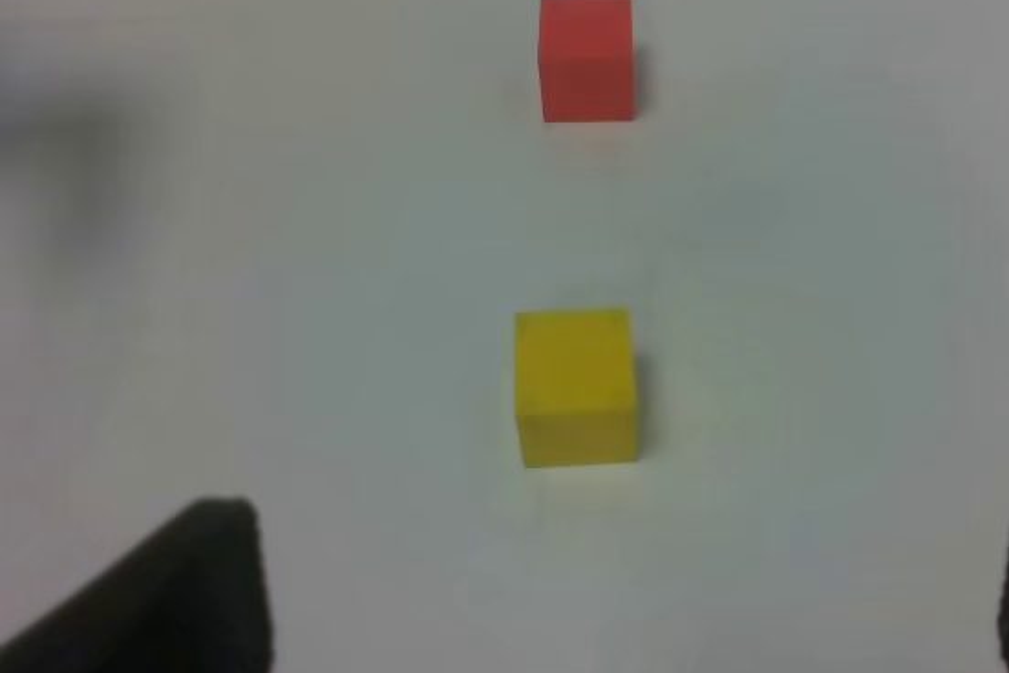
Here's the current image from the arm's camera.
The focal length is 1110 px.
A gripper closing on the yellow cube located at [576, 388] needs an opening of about 40 mm.
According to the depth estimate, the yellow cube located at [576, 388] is 372 mm from the camera.
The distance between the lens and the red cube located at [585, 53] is 465 mm.
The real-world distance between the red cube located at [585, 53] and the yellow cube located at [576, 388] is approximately 159 mm.
